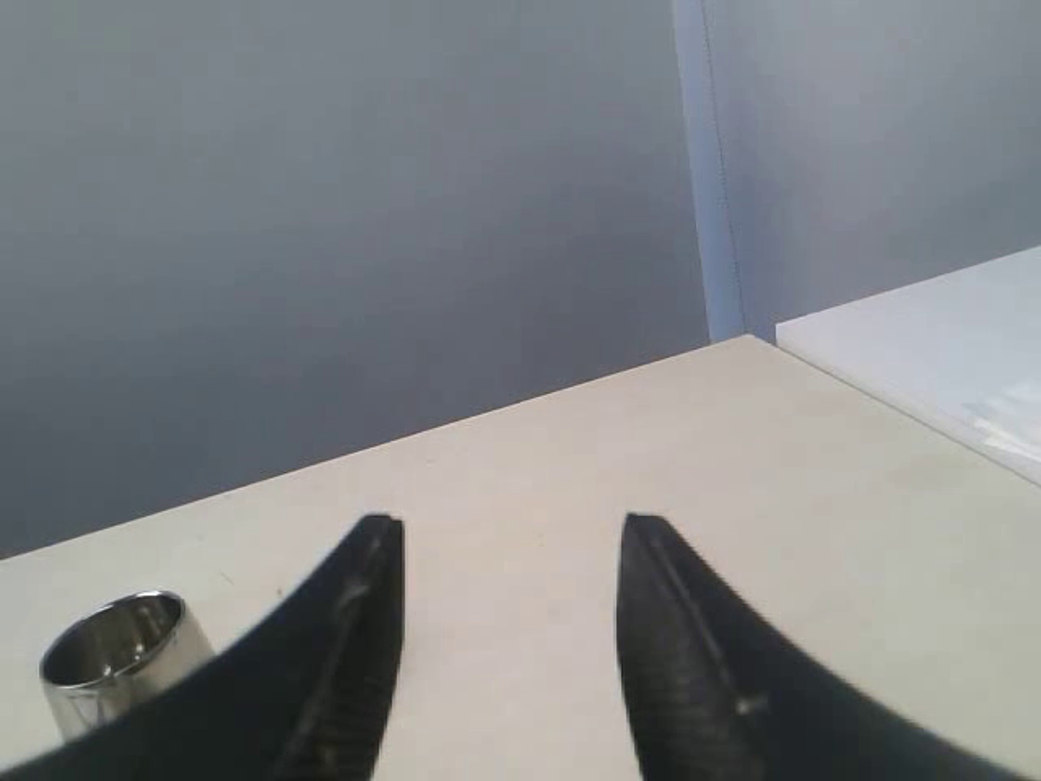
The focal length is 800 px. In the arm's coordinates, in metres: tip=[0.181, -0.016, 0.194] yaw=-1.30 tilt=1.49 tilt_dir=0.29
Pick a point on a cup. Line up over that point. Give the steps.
Cup: at (111, 654)
Where the gripper would land: below the picture
Gap right in the picture ≈ -0.247 m
Gap up in the picture ≈ 0.212 m
Picture right, in the arm's axes = (cos(yaw), sin(yaw)) = (cos(-1.30), sin(-1.30)) = (0.267, -0.964)
Picture up, in the arm's axes = (-sin(yaw), cos(yaw)) = (0.964, 0.267)
Move = gap right * picture right + gap up * picture up = -0.247 * (0.267, -0.964) + 0.212 * (0.964, 0.267) = (0.138, 0.295) m
Goal = tip + move = (0.181, -0.016) + (0.138, 0.295) = (0.319, 0.279) m
Distance to move = sqrt(0.138^2 + 0.295^2) = 0.326 m
Lined up already (within 0.02 m)? 0.326 >= 0.02, so no
